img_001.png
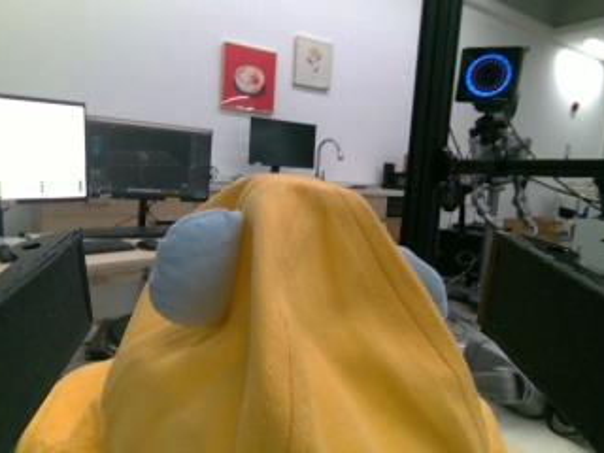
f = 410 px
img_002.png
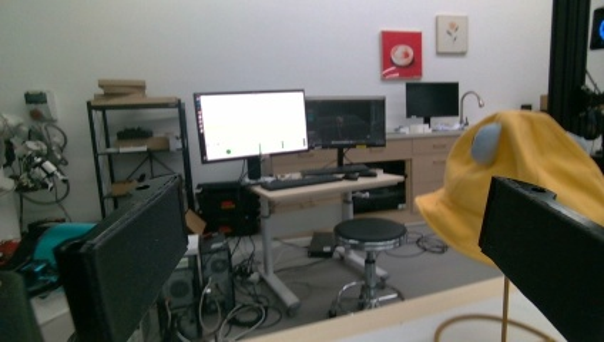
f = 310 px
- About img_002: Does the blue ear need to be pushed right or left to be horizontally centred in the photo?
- left
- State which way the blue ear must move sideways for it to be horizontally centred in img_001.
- right
